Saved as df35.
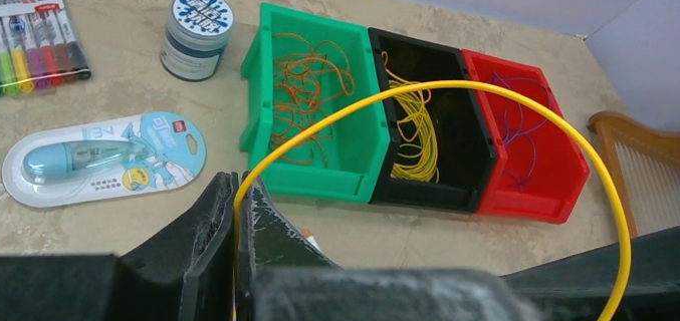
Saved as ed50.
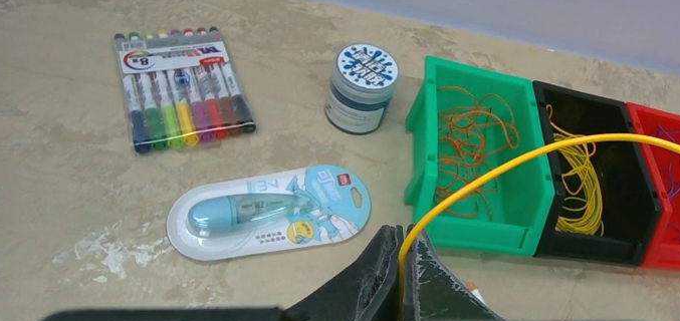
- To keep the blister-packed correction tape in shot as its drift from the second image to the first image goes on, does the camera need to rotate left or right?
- left
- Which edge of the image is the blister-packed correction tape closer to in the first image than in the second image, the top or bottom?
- top
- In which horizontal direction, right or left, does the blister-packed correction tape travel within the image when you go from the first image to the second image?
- right
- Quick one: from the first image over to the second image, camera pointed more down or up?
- up
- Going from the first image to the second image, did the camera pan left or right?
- left
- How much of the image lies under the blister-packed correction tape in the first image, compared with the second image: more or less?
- more
